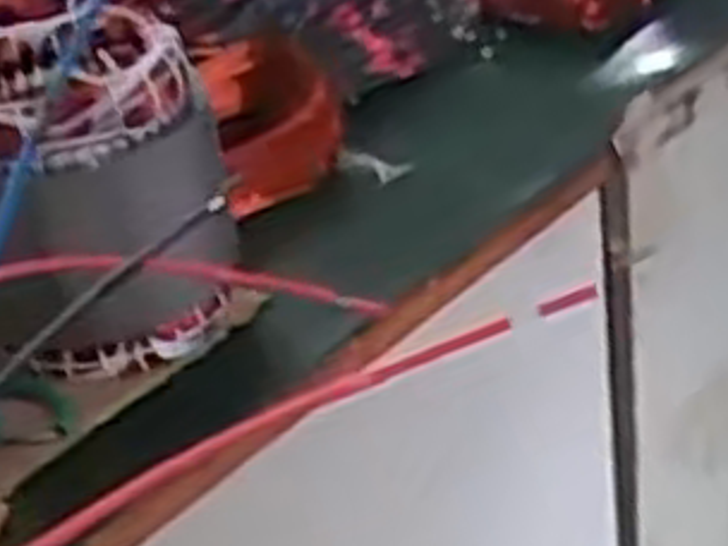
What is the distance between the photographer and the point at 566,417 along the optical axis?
3.776 feet

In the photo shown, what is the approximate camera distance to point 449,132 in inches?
43.47

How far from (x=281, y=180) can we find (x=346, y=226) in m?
0.061

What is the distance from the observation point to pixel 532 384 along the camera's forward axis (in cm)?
109.2

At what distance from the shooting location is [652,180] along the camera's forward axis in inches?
44.69

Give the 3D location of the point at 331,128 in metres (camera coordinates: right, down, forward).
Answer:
(-0.022, -0.098, 1.083)

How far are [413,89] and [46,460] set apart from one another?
45.5cm

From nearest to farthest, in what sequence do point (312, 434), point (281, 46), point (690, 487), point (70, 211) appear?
point (70, 211) → point (312, 434) → point (281, 46) → point (690, 487)

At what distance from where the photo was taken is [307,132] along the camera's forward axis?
1068 millimetres

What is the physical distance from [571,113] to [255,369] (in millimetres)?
326

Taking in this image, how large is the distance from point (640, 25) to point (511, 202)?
0.242 m

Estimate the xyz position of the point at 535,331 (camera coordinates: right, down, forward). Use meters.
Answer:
(0.115, 0.039, 1.060)

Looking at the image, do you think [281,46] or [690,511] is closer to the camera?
[281,46]

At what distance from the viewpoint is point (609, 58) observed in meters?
1.174

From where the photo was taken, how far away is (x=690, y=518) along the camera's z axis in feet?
4.557

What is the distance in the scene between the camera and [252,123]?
1.130 meters

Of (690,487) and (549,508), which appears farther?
(690,487)

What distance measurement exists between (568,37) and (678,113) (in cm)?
11.6

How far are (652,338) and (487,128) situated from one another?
0.777 feet

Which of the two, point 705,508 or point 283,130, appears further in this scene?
point 705,508

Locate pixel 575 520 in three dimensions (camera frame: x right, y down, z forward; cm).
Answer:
(16.4, 19.1, 121.6)

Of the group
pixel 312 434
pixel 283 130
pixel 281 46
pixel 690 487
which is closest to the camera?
pixel 312 434

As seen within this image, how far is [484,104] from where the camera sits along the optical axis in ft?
3.736
